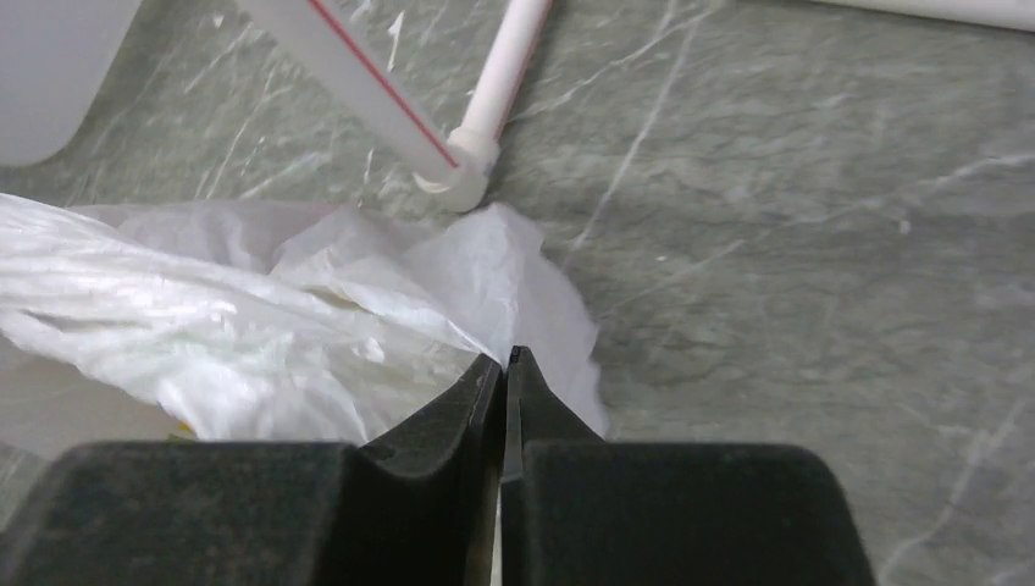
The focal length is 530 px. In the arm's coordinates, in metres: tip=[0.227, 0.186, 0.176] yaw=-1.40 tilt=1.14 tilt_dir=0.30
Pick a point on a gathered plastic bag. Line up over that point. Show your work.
Gathered plastic bag: at (286, 320)
Spot straight below the gripper: (599, 391)
Offset right in the image ≈ -0.081 m
Offset up in the image ≈ 0.016 m
Image right, in the arm's axes = (cos(yaw), sin(yaw)) = (cos(-1.40), sin(-1.40)) = (0.170, -0.985)
Image up, in the arm's axes = (-sin(yaw), cos(yaw)) = (0.985, 0.170)
Move = offset right × image right + offset up × image up = -0.081 × (0.170, -0.985) + 0.016 × (0.985, 0.170) = (0.002, 0.083) m
Goal = tip + move = (0.227, 0.186) + (0.002, 0.083) = (0.229, 0.269) m
Length of the move = √(0.002² + 0.083²) = 0.083 m
Lined up to begin with (within 0.02 m)? 0.083 ≥ 0.02, so no
